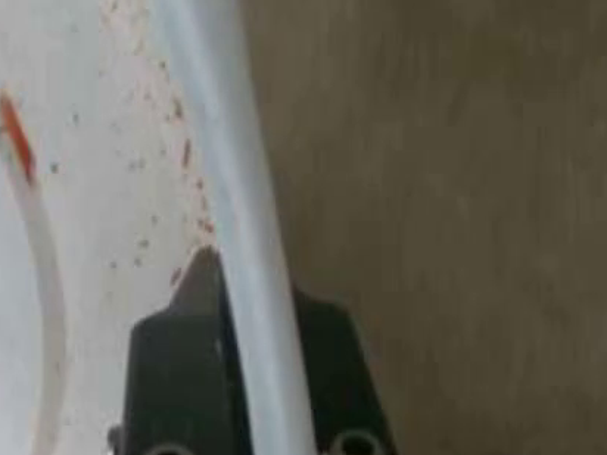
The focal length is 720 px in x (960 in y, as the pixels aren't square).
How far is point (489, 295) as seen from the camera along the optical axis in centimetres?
87.7

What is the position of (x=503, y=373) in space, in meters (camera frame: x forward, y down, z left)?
(0.876, 0.125, -0.220)

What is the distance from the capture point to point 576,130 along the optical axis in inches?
33.05

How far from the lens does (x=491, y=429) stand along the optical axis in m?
0.884

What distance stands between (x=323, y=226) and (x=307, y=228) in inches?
0.84

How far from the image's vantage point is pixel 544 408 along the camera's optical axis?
862mm

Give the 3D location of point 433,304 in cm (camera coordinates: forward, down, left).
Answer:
(90.1, 6.9, -14.9)

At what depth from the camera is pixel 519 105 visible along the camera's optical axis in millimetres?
857

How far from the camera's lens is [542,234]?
2.806ft

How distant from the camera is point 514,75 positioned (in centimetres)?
85.8

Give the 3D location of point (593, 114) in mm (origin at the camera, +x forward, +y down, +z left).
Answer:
(834, -90, -299)

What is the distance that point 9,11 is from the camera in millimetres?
153

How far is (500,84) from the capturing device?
0.863 m
